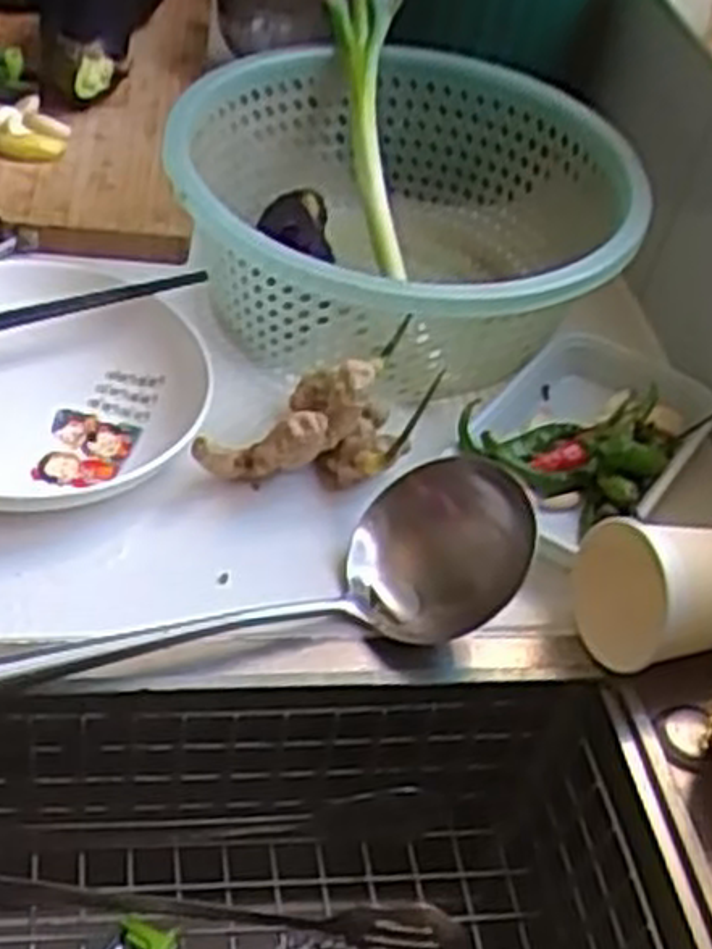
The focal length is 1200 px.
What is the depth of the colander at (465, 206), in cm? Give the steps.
Edge pixels: (170, 185), (651, 185)
True size ≈ 29.0 cm
Apparent size = 651 - 170 = 481 px
Distance from the camera = focal length * true size / apparent size = 1200 * 29.0 / 481 = 72.3 cm
